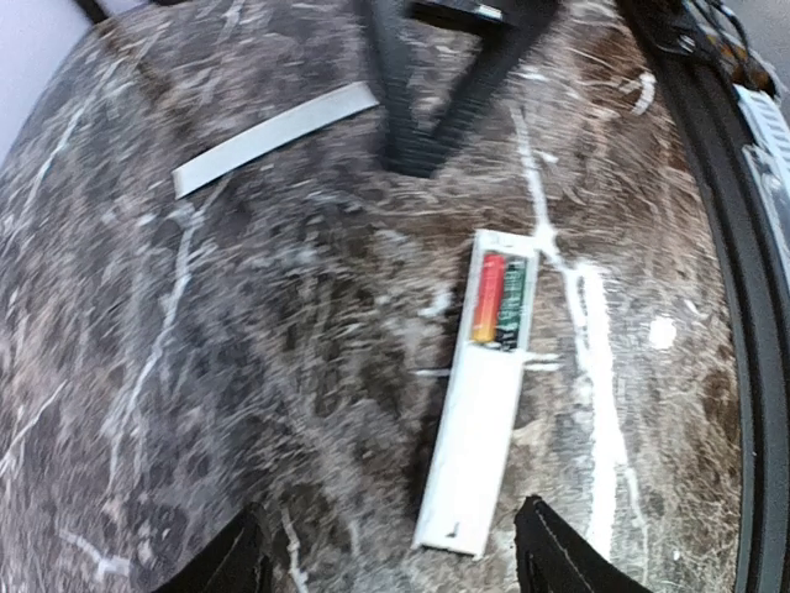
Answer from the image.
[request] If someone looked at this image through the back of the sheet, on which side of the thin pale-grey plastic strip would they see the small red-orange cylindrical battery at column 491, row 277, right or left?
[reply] left
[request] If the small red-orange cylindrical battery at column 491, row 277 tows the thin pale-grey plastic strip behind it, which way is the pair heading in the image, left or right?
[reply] right
